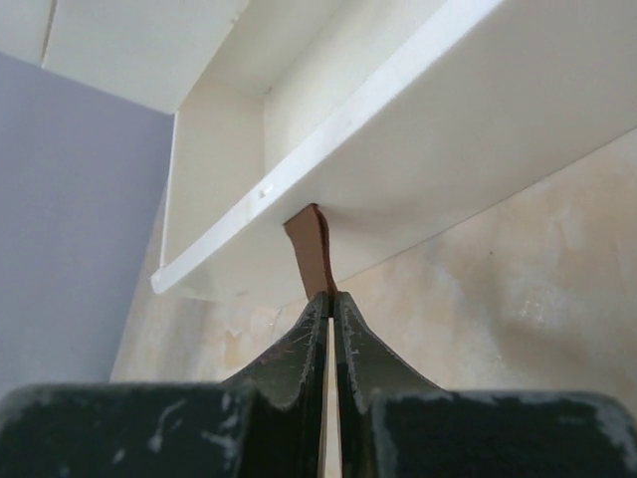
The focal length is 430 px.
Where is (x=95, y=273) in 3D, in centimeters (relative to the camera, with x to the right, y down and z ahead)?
(-31.6, 4.9, 62.8)

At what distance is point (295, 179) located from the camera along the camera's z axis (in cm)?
14.3

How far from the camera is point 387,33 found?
0.758 ft

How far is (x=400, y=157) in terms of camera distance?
133 mm

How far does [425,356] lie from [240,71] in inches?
9.78

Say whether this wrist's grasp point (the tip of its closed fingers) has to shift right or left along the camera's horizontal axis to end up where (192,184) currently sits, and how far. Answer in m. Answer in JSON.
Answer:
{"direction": "left", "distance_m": 0.085}

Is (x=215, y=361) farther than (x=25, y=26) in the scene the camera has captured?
Yes

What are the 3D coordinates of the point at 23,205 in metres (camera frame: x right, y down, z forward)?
(-0.373, -0.042, 0.564)

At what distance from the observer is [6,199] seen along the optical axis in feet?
1.816

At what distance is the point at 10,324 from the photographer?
0.592m

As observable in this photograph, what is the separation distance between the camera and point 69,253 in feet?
1.983

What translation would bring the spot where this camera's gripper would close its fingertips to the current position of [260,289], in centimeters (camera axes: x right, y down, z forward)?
(-3.7, 0.6, 8.8)

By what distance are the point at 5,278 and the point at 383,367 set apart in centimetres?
64.5

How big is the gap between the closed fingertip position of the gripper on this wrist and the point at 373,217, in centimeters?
3.9

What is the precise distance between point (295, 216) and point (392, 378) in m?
0.095

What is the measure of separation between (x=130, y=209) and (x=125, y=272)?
0.094 m

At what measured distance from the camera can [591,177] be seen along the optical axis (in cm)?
13.6

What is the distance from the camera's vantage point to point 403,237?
186mm

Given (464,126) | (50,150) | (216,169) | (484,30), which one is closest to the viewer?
(484,30)

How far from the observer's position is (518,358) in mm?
144

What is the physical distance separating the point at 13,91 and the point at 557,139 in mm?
609

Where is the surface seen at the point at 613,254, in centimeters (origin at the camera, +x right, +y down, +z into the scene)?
(9.1, 0.5, 12.6)

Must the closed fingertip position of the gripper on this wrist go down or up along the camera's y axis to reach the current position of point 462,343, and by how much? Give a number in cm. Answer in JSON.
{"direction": "down", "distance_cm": 1.9}

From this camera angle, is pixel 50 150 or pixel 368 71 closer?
pixel 368 71

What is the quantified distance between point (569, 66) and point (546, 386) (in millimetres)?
97

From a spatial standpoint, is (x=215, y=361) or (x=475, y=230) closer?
(x=475, y=230)

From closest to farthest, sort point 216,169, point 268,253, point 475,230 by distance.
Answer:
1. point 475,230
2. point 268,253
3. point 216,169
